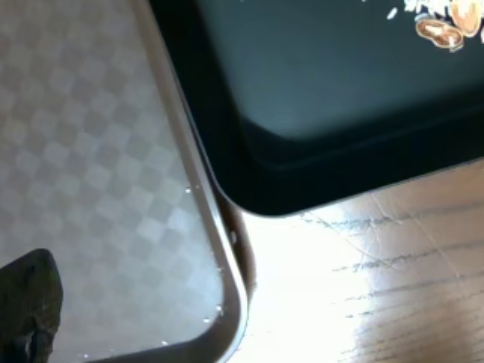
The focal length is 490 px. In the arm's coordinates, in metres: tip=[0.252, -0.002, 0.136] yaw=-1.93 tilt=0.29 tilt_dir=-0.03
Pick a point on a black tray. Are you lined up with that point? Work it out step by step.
Black tray: pixel (340, 109)
Where the gripper would land: (303, 138)
Offset right in the image ≈ 0.017 m
Offset up in the image ≈ 0.015 m
Image right, in the arm's axes = (cos(yaw), sin(yaw)) = (cos(-1.93), sin(-1.93)) = (-0.352, -0.936)
Image up, in the arm's axes = (-sin(yaw), cos(yaw)) = (0.936, -0.352)
Move = offset right · image right + offset up · image up = 0.017 · (-0.352, -0.936) + 0.015 · (0.936, -0.352) = (0.008, -0.021) m
Goal = tip + move = (0.252, -0.002) + (0.008, -0.021) = (0.260, -0.023) m
Distance to move = √(0.008² + (-0.021)²) = 0.022 m
Lined up (within 0.02 m)? 0.022 ≥ 0.02, so no
